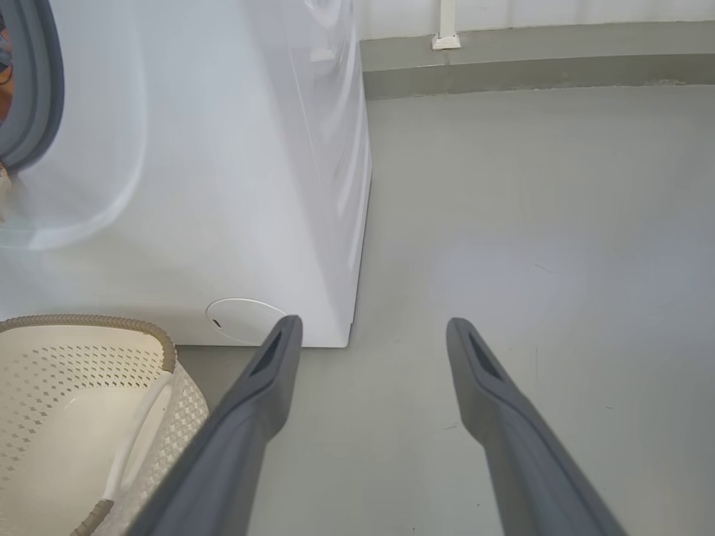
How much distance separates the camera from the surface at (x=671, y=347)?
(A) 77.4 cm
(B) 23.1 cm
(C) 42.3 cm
C
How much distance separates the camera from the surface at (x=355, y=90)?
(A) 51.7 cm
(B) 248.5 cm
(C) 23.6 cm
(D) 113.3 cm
A
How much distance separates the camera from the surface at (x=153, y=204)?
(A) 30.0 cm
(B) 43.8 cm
A
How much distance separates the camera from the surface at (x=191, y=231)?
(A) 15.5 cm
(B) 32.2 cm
B
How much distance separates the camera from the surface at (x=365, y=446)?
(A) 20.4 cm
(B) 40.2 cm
B
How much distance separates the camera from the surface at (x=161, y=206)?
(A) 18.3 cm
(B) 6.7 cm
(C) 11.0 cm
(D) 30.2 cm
D
